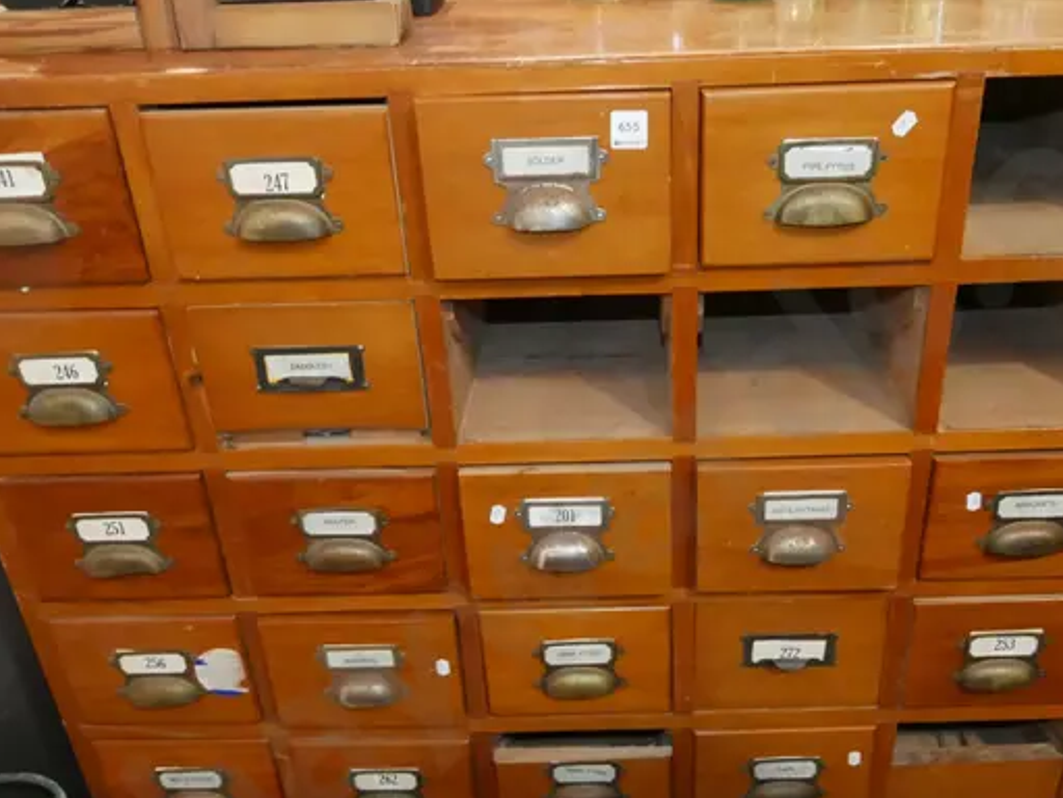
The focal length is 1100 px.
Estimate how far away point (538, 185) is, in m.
0.767
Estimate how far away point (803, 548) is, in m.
0.956
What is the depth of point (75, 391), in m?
0.835
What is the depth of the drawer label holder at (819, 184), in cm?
80.6
